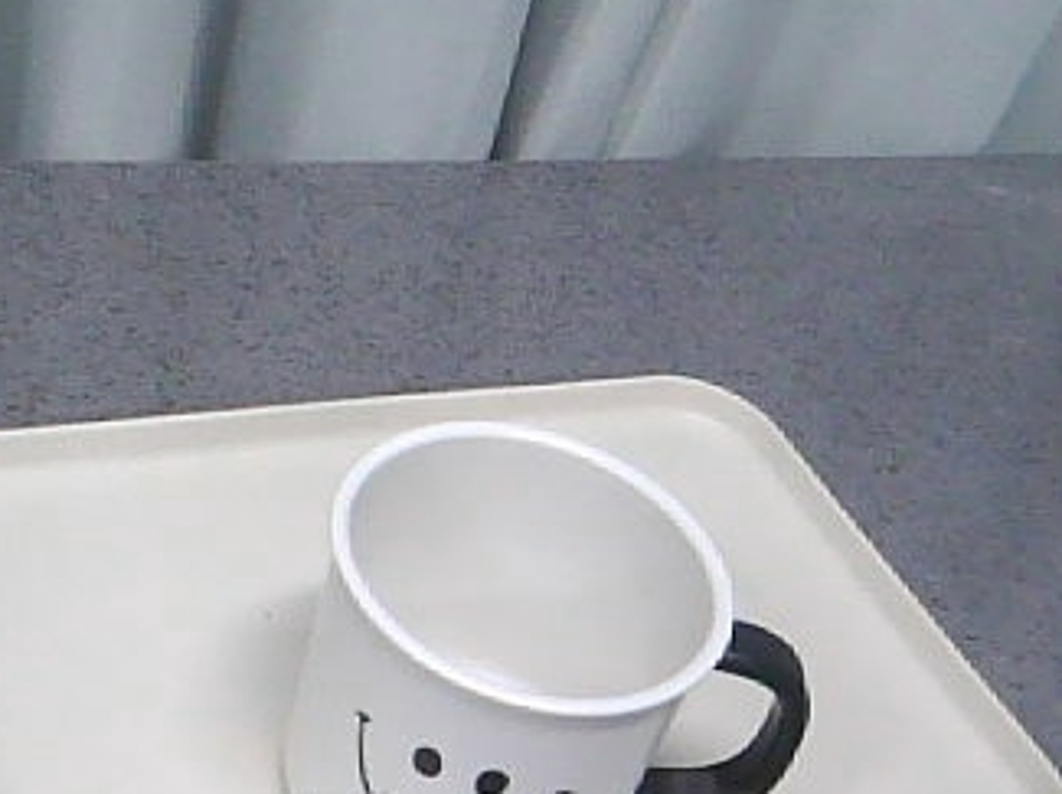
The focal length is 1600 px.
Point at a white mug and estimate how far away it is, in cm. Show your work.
Position in the image: (524, 606)
Edges: (286, 766), (710, 547)
Size in pixels = √((710 − 286)² + (766 − 547)²) = 477 px
Actual size ≈ 11.5 cm
Depth = focal length × actual size / size in pixels = 1600 × 11.5 / 477 = 38.6 cm
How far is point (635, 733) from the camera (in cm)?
33.5
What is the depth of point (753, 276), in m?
0.668
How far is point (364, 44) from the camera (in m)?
0.623
